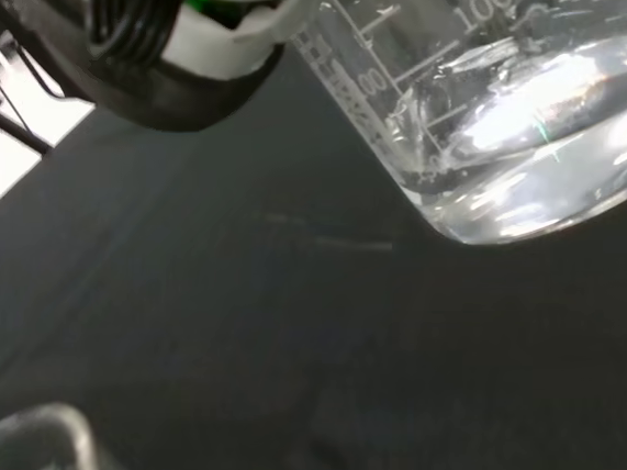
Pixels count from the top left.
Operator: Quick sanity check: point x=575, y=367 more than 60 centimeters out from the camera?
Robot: no
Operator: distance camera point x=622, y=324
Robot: 26.9 centimeters
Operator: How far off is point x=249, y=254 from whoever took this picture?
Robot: 42.4 centimeters
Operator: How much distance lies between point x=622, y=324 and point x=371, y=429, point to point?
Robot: 11.0 centimeters
